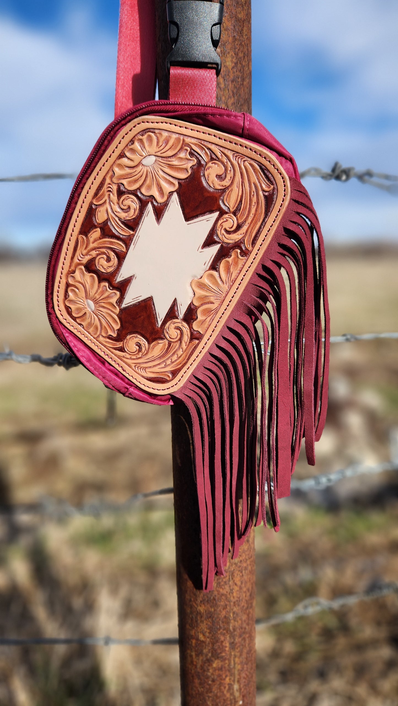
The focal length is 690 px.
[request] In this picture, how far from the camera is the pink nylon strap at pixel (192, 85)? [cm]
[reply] 51.3 cm.
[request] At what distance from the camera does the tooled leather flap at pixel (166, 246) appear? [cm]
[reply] 52.8 cm.
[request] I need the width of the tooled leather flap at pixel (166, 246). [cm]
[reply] 14.4 cm.
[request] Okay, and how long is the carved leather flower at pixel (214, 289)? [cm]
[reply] 7.0 cm.
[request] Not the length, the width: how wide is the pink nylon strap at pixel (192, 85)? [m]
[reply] 0.034 m.
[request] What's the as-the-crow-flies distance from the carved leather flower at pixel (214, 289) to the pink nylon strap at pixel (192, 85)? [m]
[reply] 0.153 m.
